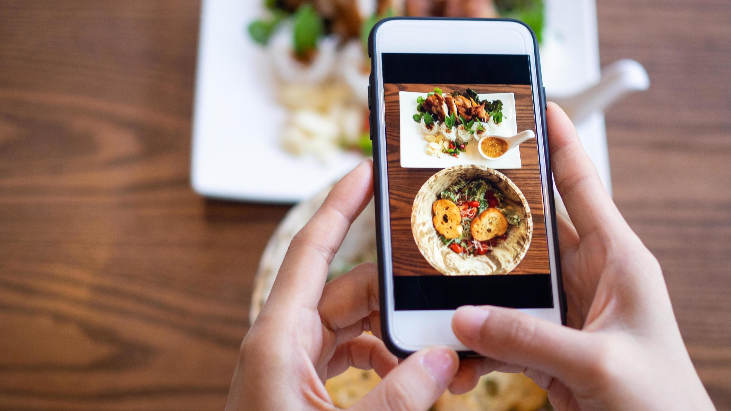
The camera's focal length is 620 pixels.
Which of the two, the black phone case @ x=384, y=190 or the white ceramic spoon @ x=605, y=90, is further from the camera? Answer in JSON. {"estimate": "white ceramic spoon"}
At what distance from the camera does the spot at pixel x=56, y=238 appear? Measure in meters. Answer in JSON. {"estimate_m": 0.444}
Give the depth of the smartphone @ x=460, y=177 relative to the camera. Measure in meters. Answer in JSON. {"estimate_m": 0.270}
